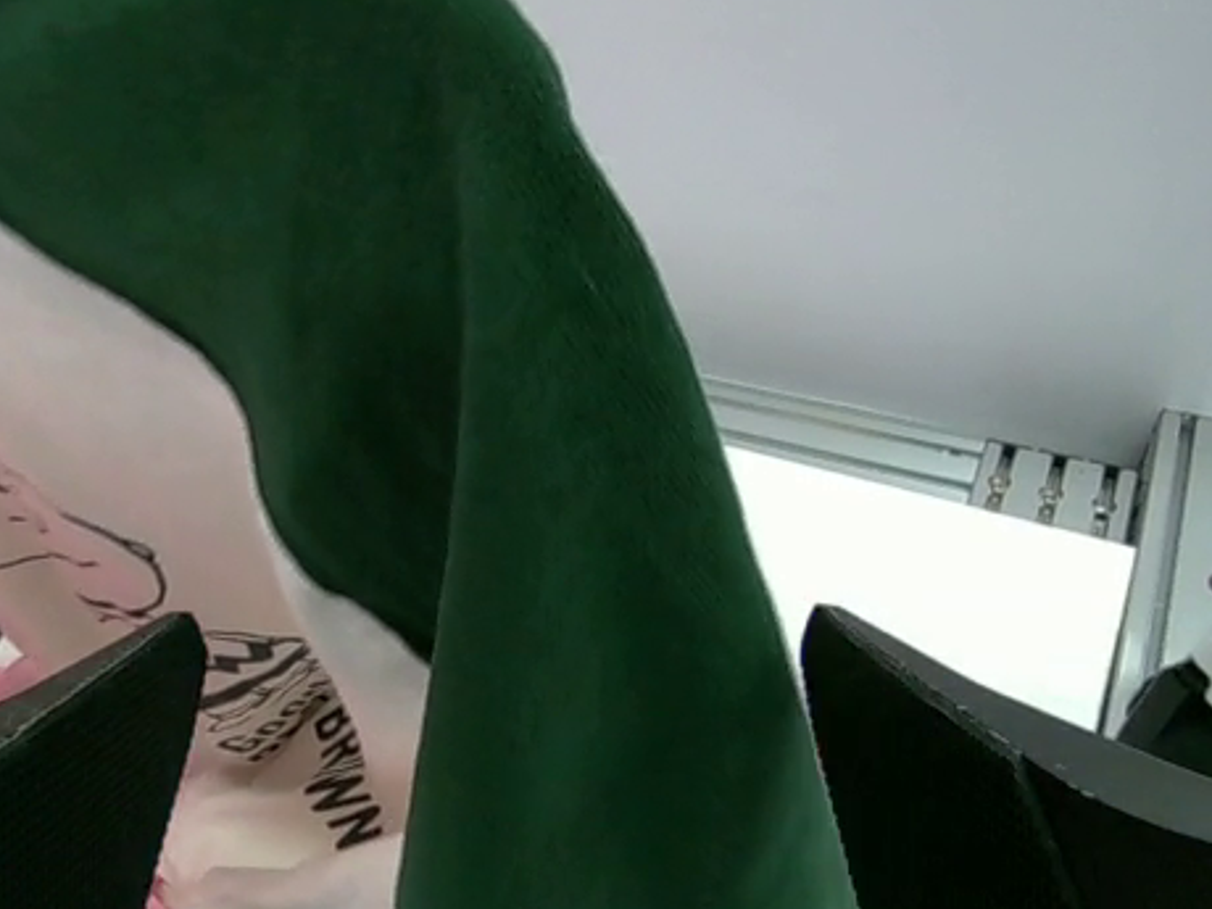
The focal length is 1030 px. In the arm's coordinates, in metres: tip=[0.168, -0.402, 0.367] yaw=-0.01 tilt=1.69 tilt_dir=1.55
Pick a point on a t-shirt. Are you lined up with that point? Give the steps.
T-shirt: pixel (528, 533)
Where the gripper would land if it went straight down: (496, 636)
Error right in the picture ≈ 0.009 m
Error up in the picture ≈ -0.007 m (measured parallel to the ground, though from here the point appears above the landing spot)
Picture right, in the arm's axes = (cos(yaw), sin(yaw)) = (cos(-0.01), sin(-0.01)) = (1.000, -0.010)
Picture up, in the arm's axes = (-sin(yaw), cos(yaw)) = (0.010, 1.000)
Move = error right × picture right + error up × picture up = 0.009 × (1.000, -0.010) + (-0.007) × (0.010, 1.000) = (0.009, -0.007) m
Target = tip + move = (0.168, -0.402) + (0.009, -0.007) = (0.177, -0.409) m
Length of the move = √(0.009² + (-0.007)²) = 0.011 m
Lined up (within 0.02 m)? 0.011 < 0.02, so yes
